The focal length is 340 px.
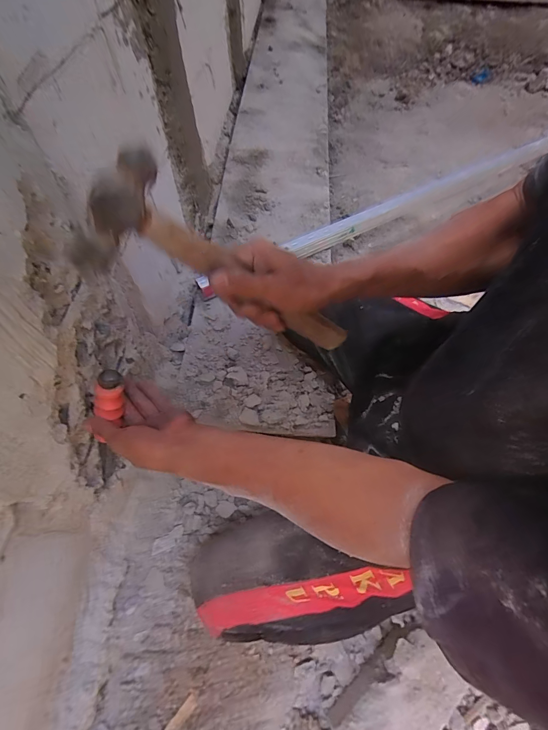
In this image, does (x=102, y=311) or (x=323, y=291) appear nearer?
(x=323, y=291)

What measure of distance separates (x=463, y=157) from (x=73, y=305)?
1358 millimetres

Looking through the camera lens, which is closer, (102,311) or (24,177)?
(24,177)

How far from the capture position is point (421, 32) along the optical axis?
1.495 m

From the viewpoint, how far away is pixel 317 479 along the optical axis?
309 mm

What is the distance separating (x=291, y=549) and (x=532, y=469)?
317 millimetres

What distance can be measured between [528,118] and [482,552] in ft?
5.709

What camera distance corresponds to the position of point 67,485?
1.271 ft

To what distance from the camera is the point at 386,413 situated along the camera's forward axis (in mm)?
494

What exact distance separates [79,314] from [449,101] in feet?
5.510

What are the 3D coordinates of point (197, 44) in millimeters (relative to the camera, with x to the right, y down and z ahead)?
(-163, -688, 728)

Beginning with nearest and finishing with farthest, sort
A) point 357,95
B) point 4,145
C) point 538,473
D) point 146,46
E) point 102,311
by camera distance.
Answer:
point 538,473
point 4,145
point 102,311
point 146,46
point 357,95

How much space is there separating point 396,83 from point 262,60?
58.6 centimetres

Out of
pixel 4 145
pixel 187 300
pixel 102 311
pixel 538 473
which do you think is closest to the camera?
pixel 538 473

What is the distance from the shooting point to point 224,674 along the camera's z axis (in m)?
0.492

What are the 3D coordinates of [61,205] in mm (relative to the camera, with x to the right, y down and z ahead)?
(-218, -164, 348)

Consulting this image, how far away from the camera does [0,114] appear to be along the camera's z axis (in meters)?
0.273

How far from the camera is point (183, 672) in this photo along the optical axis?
1.621ft

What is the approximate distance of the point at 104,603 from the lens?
47.0 cm

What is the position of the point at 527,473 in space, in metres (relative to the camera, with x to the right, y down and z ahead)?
(0.143, 0.061, 0.191)

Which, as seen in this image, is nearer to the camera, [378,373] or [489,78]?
[378,373]

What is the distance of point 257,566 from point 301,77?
1.416 meters

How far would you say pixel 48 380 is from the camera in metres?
0.329
